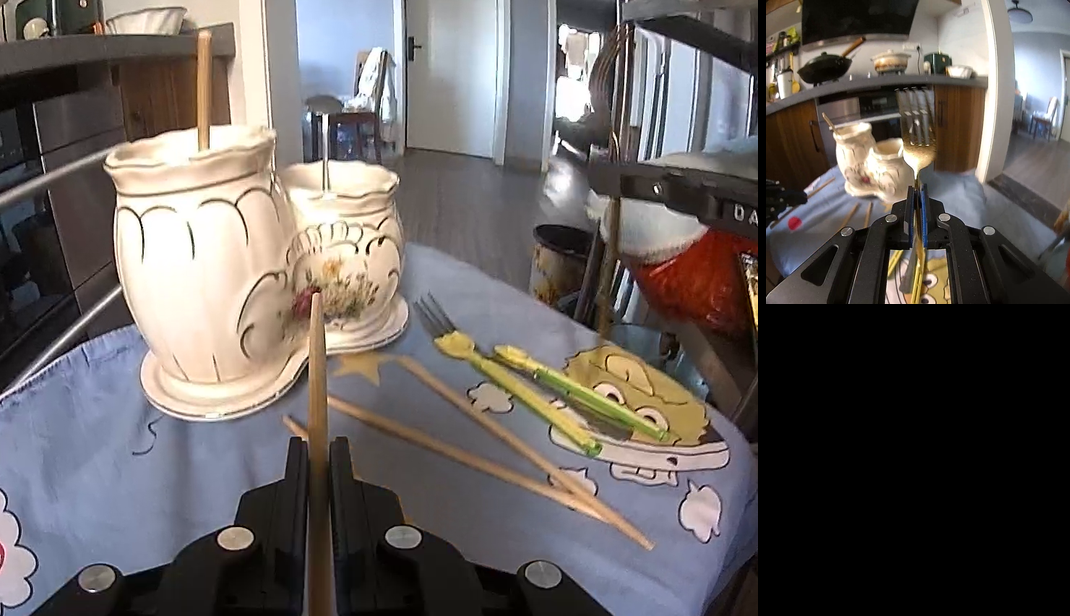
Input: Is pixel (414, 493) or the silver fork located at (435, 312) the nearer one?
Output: Pixel (414, 493)
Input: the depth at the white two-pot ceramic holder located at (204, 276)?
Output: 181 mm
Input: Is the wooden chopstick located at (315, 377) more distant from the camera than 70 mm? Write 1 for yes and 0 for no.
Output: 1
